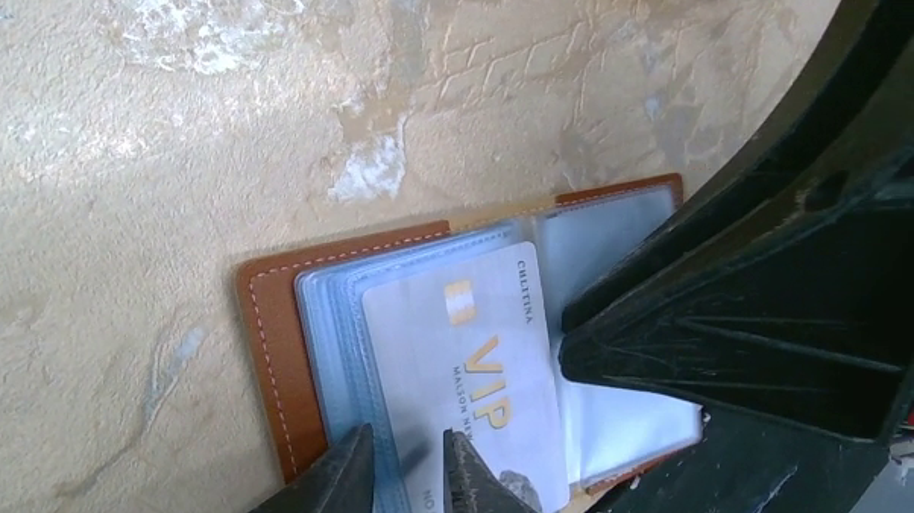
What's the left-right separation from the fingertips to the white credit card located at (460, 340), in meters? Roughly 0.014 m to the right for the white credit card located at (460, 340).
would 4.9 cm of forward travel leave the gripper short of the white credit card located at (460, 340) No
